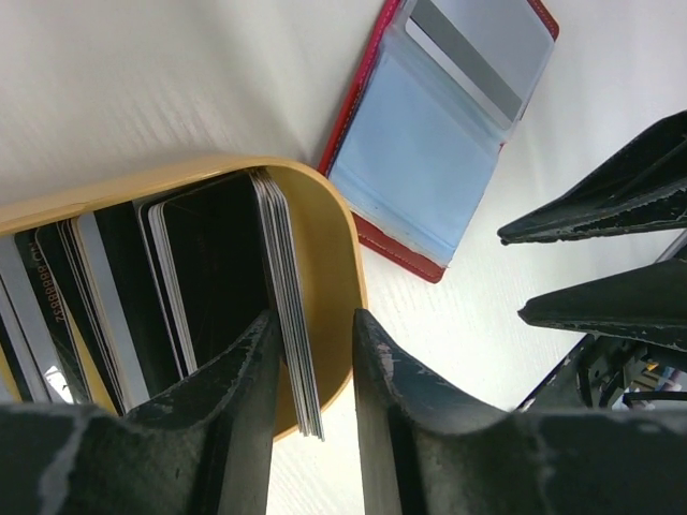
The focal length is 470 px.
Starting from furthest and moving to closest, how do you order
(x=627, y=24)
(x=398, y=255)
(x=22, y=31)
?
1. (x=627, y=24)
2. (x=398, y=255)
3. (x=22, y=31)

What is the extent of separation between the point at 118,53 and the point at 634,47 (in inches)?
12.80

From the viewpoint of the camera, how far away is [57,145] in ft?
0.474

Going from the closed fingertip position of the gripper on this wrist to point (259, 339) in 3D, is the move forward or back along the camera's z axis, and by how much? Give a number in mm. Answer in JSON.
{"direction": "back", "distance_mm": 40}

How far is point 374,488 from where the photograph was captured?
0.083 meters

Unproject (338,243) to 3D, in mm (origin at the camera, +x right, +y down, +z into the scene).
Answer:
(-2, -5, 170)

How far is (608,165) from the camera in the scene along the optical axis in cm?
18.1

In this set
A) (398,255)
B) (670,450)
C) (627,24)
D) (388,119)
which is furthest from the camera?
(627,24)

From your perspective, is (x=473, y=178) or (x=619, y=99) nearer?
(x=473, y=178)

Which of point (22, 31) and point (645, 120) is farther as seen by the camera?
point (645, 120)

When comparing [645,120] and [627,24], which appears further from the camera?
[645,120]

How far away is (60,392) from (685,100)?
457mm

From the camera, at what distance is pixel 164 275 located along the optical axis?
0.468ft

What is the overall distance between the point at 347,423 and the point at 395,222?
4.38 inches

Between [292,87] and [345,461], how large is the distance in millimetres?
195

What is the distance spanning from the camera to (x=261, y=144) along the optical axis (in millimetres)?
184

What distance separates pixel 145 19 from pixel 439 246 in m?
0.163

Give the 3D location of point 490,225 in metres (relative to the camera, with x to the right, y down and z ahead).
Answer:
(0.085, -0.019, 0.276)

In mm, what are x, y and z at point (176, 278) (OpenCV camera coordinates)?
(-53, 7, 145)

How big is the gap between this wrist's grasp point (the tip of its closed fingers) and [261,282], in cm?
2.5

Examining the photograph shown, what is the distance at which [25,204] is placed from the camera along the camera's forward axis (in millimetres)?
134

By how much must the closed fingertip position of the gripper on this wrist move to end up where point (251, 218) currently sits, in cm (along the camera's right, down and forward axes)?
(-2.1, -3.2, 0.4)

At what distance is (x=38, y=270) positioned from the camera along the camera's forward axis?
125 millimetres

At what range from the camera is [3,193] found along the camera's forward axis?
139mm

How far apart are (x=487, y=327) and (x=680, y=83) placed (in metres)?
0.251

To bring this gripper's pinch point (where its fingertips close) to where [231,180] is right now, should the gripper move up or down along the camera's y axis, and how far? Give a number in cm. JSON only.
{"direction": "up", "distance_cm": 4.4}

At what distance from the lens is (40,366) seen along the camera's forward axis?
5.11 inches
